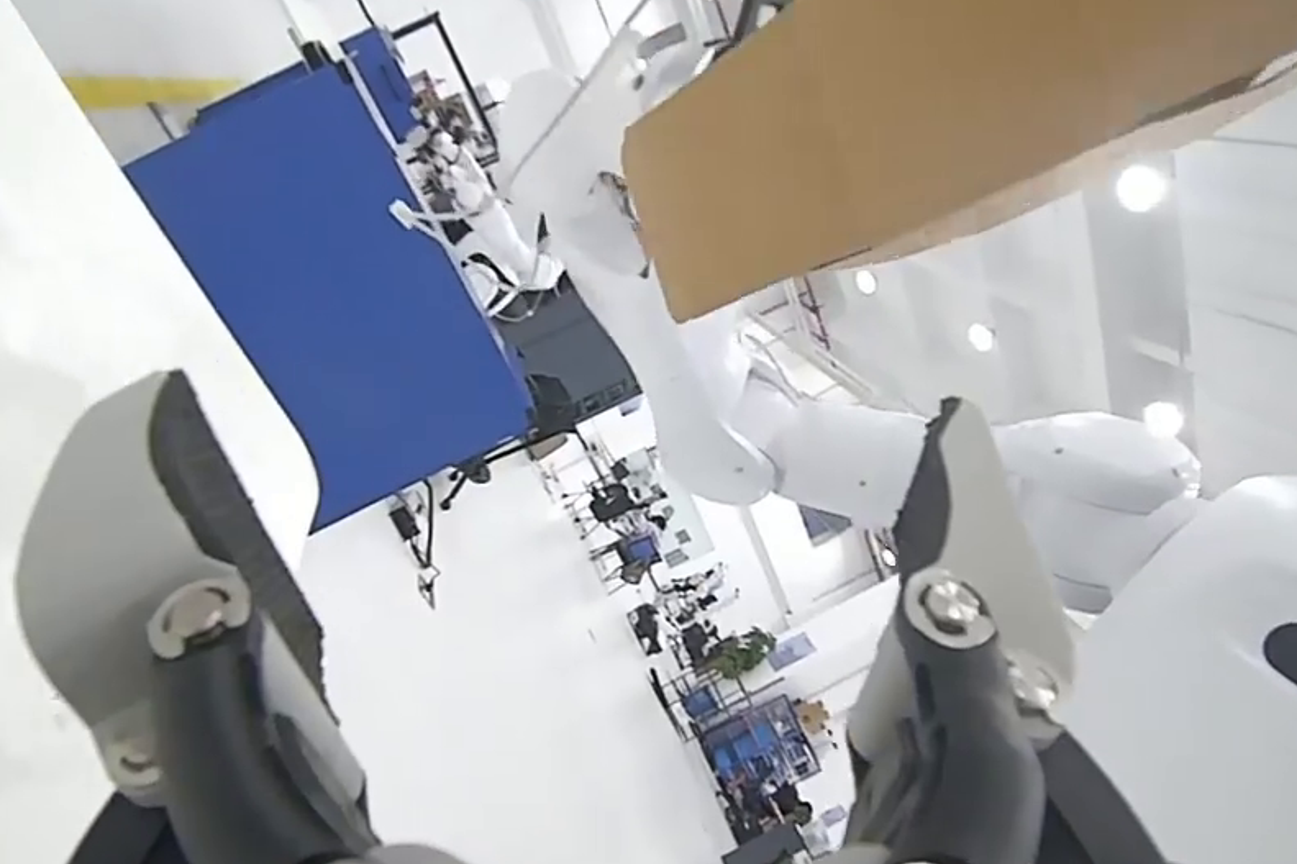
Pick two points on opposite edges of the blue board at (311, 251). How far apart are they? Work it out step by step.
Physical size: about 61.9 cm
Endpoints: (229, 99), (431, 474)
Size in the image = sqrt((431 - 229)^2 + (474 - 99)^2) = 426 px
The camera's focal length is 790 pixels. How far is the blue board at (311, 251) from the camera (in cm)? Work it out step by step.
Distance from the camera = focal length * physical size / size in the image = 790 * 61.9 / 426 = 114.8 cm
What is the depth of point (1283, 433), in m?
5.20
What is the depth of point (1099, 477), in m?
0.52
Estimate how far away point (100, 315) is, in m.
0.43
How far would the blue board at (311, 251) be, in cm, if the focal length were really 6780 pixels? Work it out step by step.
Distance from the camera = focal length * physical size / size in the image = 6780 * 61.9 / 426 = 985.2 cm
